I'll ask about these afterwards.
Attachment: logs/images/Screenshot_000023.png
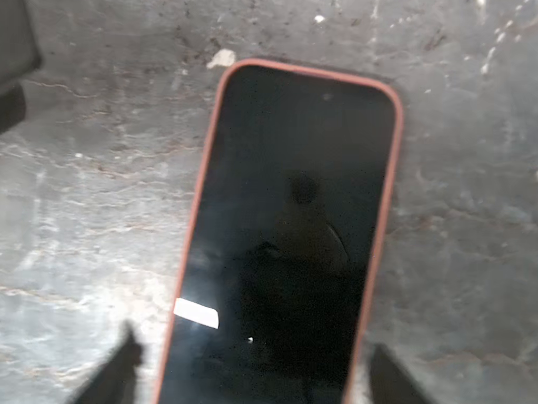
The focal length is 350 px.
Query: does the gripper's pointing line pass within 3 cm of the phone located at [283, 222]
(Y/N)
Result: Y
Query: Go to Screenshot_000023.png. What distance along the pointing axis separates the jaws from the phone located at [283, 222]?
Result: 5.8 cm
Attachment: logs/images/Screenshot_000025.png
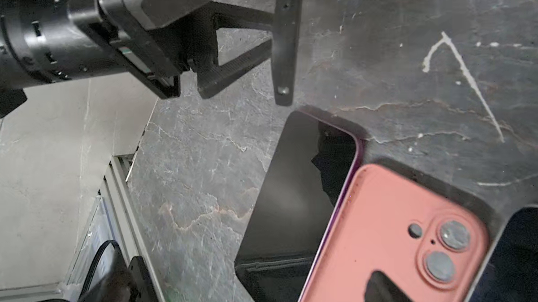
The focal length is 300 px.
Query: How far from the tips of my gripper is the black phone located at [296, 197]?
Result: 14.9 cm
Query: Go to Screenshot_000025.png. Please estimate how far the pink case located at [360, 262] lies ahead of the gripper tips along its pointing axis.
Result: 6.7 cm
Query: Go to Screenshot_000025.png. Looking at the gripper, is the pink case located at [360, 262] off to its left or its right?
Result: Right
